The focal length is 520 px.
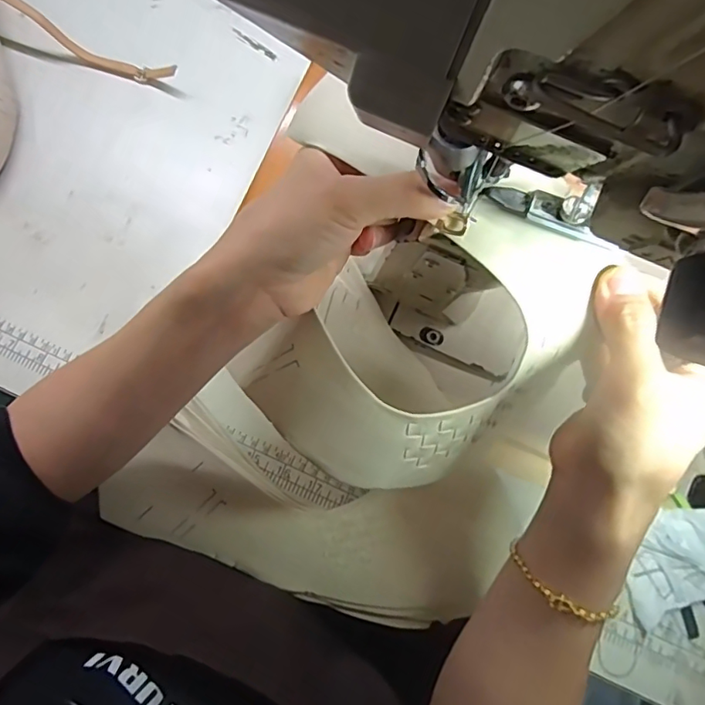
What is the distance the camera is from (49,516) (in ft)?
0.958

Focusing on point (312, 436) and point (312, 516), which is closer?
point (312, 436)

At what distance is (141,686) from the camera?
227mm

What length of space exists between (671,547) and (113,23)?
0.615m

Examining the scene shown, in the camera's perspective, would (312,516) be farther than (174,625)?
Yes

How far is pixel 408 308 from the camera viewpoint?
0.402m

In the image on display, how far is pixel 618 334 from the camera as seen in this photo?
0.231 meters

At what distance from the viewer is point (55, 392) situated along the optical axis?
0.271 meters

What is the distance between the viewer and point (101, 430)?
27.6 centimetres

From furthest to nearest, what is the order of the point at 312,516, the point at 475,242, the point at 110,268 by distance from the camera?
the point at 110,268
the point at 312,516
the point at 475,242

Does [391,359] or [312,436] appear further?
[391,359]

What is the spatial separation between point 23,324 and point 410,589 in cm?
34.6

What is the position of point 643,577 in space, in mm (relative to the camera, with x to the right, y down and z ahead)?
(203, 159, 406)

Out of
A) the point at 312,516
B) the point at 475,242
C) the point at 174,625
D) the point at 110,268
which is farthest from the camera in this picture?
the point at 110,268

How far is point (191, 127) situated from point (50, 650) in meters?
0.383

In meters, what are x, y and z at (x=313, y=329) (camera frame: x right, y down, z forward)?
(-0.023, -0.013, 0.279)

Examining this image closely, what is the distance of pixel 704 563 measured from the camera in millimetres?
401

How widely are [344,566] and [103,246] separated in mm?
308

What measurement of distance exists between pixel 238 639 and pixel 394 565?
0.409 ft

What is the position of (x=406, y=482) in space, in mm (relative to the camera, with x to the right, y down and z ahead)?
(27, 71, 299)

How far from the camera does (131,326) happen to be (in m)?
0.258

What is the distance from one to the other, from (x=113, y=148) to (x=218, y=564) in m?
0.344

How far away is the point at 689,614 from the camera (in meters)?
0.408
